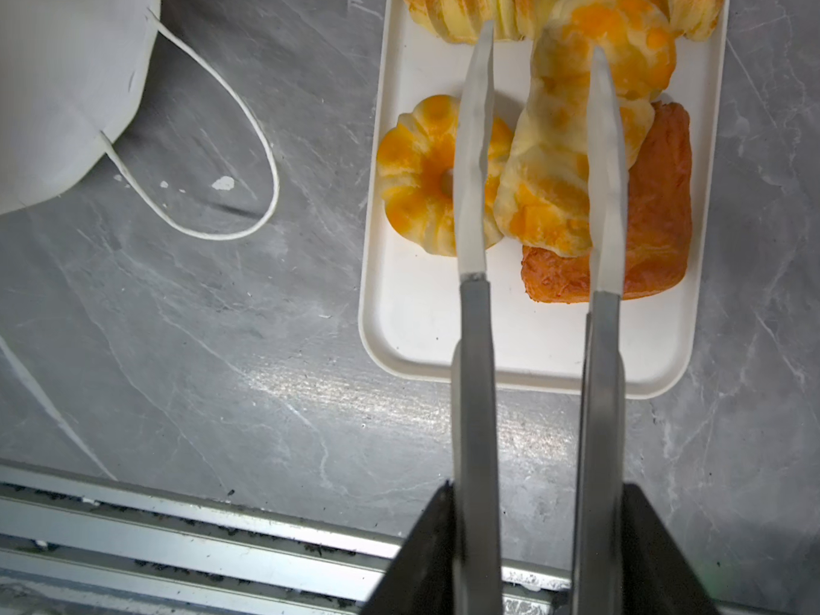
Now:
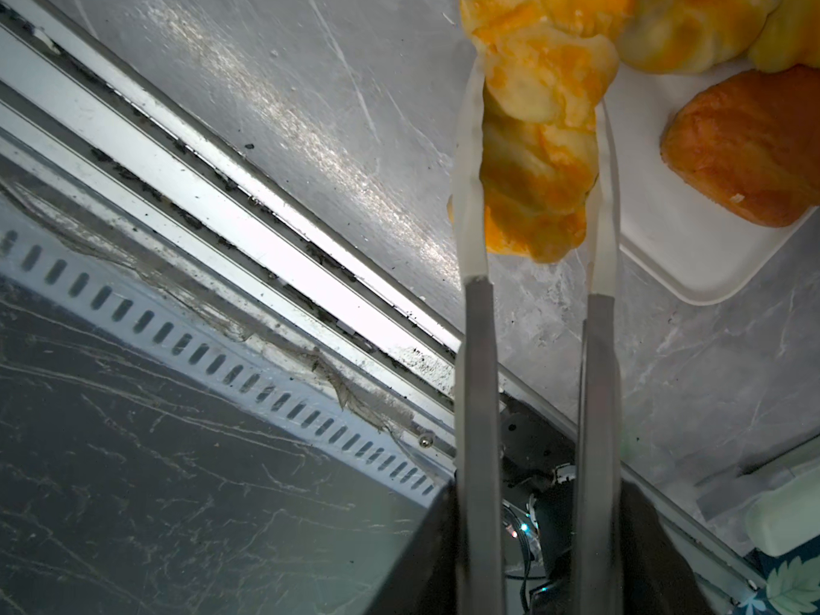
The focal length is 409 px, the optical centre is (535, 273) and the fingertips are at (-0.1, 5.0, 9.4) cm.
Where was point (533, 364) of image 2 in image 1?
[550, 543]
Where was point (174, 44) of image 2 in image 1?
[161, 453]
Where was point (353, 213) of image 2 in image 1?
[324, 497]
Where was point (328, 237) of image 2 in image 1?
[314, 529]
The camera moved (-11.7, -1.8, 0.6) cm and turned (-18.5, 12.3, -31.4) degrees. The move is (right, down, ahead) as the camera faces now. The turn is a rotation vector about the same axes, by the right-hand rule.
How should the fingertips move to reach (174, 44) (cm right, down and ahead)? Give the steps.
Same point in image 1: (161, 453)
Lens distortion: small
With the camera's turn undone = (161, 453) rotated by (18.5, -12.3, 31.4) degrees = (-53, 43)
Disparity in x = -53 - 174 = -227 px
Pixels from centre = -53 - 535 = -588 px
Depth = (focal length * move right - pixels from centre * move ahead) / disparity = (409 * (-11.7) - (-588) * 0.6) / (-227) = (-4785.3 - (-352.8)) / (-227) = -4432.5 / (-227) = 19.5 cm
Right of the camera ≈ -17.4 cm
Down from the camera ≈ -10.2 cm
Offset = (right, down, depth) - fingertips = (-17.4, -10.2, 19.5) - (-0.1, 5.0, 9.4) = (-17.3, -15.2, 10.1) cm
Would the fingertips close on that exact spot? no
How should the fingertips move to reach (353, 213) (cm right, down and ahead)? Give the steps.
Same point in image 1: (324, 497)
Lens distortion: small
With the camera's turn undone = (324, 497) rotated by (18.5, -12.3, 31.4) degrees = (159, 202)
Disparity in x = 159 - 353 = -194 px
Pixels from centre = 159 - 535 = -376 px
Depth = (focal length * move right - pixels from centre * move ahead) / disparity = (409 * (-11.7) - (-376) * 0.6) / (-194) = (-4785.3 - (-225.6)) / (-194) = -4559.7 / (-194) = 23.5 cm
Right of the camera ≈ -10.6 cm
Down from the camera ≈ -3.3 cm
Offset = (right, down, depth) - fingertips = (-10.6, -3.3, 23.5) - (-0.1, 5.0, 9.4) = (-10.5, -8.3, 14.1) cm
Would the fingertips close on that exact spot? no
